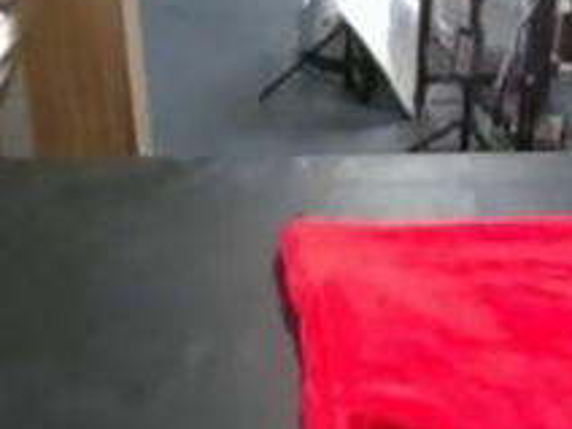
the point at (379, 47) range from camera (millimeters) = 3155
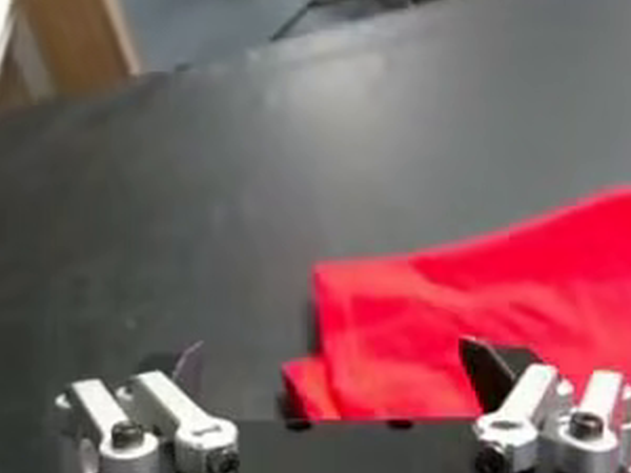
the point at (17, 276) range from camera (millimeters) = 411
